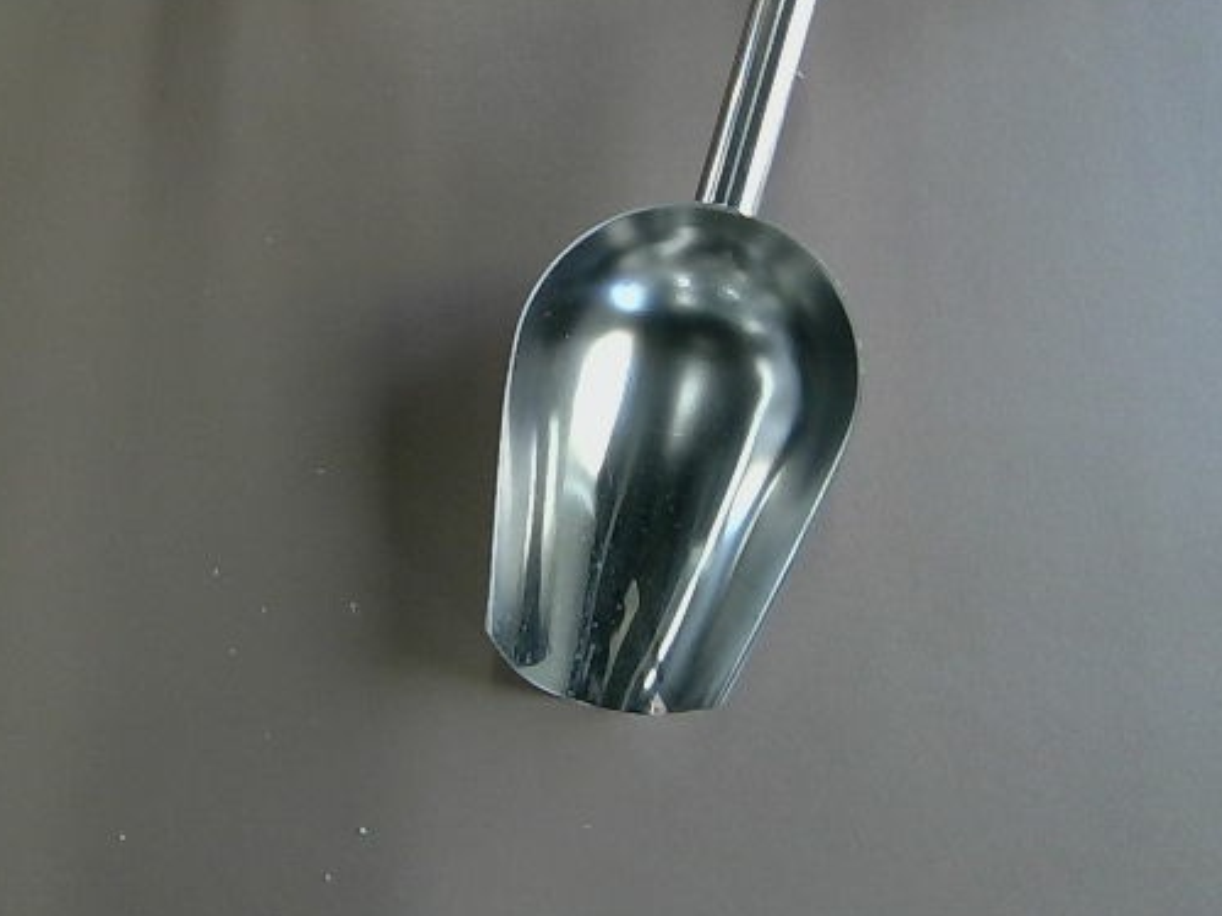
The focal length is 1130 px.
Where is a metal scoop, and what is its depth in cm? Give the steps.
Pixel: (682, 393)
Endpoints: (538, 286), (847, 322)
Size in pixels = sqrt((847 - 538)^2 + (322 - 286)^2) = 311 px
Real size: about 8.5 cm
Distance = focal length * real size / size in pixels = 1130 * 8.5 / 311 = 30.9 cm
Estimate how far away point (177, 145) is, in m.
0.37
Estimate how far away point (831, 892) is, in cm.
32.2
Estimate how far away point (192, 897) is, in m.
0.33
